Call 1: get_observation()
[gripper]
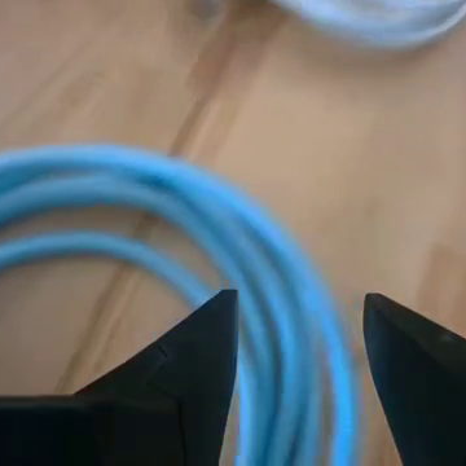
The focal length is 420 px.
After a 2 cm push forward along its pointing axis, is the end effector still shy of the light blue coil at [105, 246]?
yes
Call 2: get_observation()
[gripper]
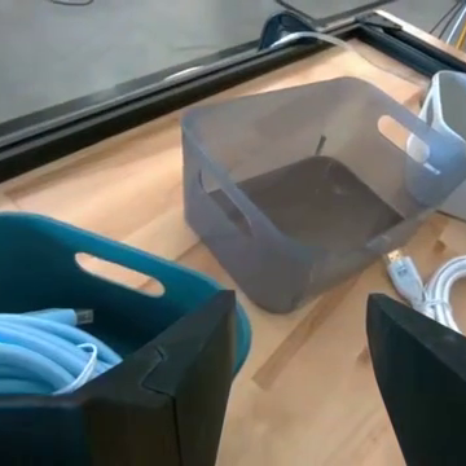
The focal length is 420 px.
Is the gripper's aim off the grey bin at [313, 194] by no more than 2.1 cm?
no
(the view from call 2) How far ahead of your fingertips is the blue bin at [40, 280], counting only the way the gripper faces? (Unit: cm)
The along-axis distance from the fingertips to the blue bin at [40, 280] works out to 9.8 cm.
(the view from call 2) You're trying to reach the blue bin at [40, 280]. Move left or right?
Aligning the TCP with the blue bin at [40, 280] requires a shift to the left.
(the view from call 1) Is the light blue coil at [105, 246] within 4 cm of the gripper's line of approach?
no
